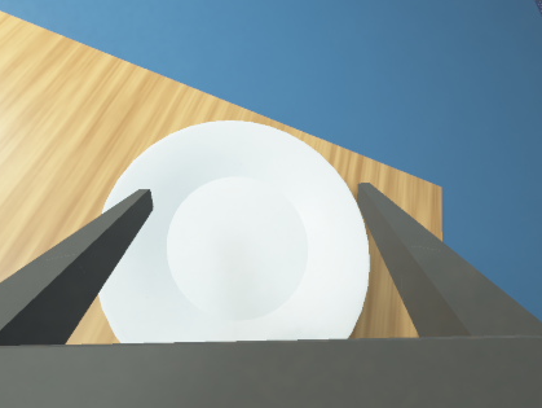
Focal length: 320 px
Operator: Is the surface at (485, 200) or the surface at (51, 132) the nearer one?
1) the surface at (485, 200) 2) the surface at (51, 132)
Robot: 2) the surface at (51, 132)
Operator: what is distance between the surface at (53, 153) and the plate seen at (238, 241)
1) 2.3 inches 2) 5.0 inches 3) 10.7 inches
Robot: 2) 5.0 inches
Operator: does the plate seen at (238, 241) exceed 17 inches in distance from the camera
1) Yes 2) No
Robot: 2) No
Operator: How do the surface at (53, 153) and the surface at (340, 102) compare, which is closer to the camera?
1) the surface at (53, 153) 2) the surface at (340, 102)
Robot: 1) the surface at (53, 153)
Operator: Could you estimate how far the surface at (58, 158) is from the camera?
1) 7.8 inches 2) 11.9 inches
Robot: 1) 7.8 inches
Operator: Say the depth of the surface at (260, 34).
1) 6.9 inches 2) 2.7 inches 3) 11.0 inches 4) 4.3 inches
Robot: 3) 11.0 inches
